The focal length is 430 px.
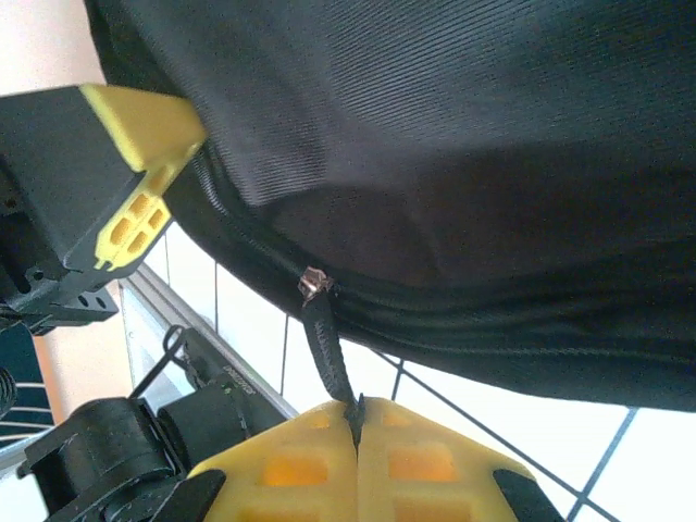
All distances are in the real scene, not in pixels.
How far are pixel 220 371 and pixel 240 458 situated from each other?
354mm

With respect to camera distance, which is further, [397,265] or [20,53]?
[20,53]

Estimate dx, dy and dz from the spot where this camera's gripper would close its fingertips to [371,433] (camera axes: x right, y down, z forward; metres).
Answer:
(0.002, -0.005, -0.019)

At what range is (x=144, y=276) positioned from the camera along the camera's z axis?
507mm

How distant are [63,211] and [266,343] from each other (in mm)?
223

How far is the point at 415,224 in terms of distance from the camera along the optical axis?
13.6 centimetres

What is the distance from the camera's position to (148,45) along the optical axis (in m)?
0.15

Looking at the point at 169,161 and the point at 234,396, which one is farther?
the point at 234,396

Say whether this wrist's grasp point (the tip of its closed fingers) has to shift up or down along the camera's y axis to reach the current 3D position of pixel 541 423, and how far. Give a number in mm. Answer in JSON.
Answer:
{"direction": "down", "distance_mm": 34}

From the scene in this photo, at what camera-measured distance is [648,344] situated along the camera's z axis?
0.309 feet

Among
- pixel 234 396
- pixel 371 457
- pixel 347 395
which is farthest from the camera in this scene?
pixel 234 396

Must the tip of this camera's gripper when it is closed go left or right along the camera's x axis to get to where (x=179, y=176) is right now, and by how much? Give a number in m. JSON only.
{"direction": "left", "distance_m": 0.064}

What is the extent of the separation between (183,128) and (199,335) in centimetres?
31.5

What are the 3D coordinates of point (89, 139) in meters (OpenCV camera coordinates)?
(-0.082, -0.040, 0.135)

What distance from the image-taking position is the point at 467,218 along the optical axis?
0.13 m

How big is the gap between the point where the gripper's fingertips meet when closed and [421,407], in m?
0.15

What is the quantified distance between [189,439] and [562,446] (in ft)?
0.89

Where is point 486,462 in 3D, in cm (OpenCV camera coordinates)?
(2.1, 3.0, 6.5)

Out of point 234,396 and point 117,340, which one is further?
point 117,340

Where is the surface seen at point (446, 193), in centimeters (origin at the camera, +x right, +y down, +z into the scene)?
(2.9, -2.2, 12.8)

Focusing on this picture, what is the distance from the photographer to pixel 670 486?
0.15 metres

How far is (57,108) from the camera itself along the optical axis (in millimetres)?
135

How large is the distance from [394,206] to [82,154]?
3.95 inches

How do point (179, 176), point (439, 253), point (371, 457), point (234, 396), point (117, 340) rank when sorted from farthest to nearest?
point (117, 340), point (234, 396), point (179, 176), point (439, 253), point (371, 457)

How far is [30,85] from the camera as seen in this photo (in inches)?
17.09

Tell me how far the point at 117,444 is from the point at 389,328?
0.885 ft

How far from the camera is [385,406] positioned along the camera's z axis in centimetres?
8.5
